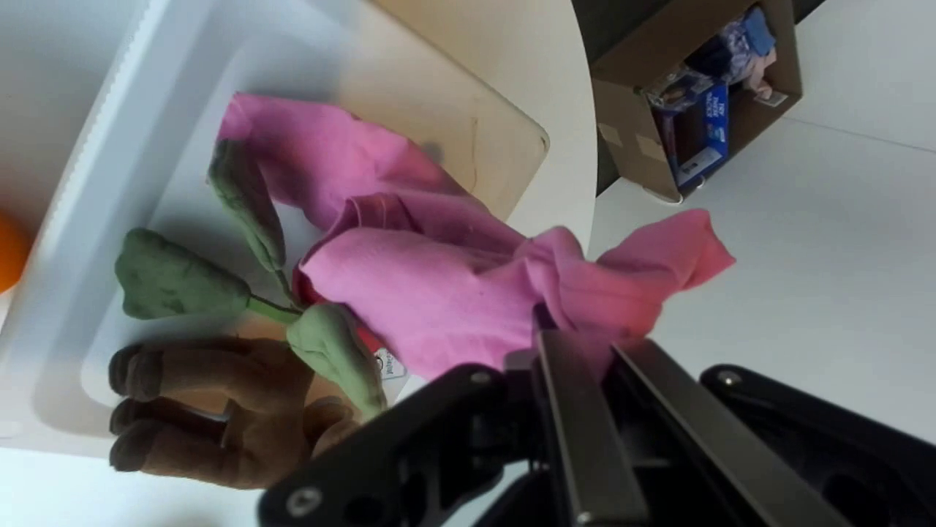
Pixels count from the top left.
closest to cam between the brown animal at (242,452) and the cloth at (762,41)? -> brown animal
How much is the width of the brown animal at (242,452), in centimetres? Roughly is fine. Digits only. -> 10
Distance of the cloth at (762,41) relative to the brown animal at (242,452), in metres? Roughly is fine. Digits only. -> 1.51
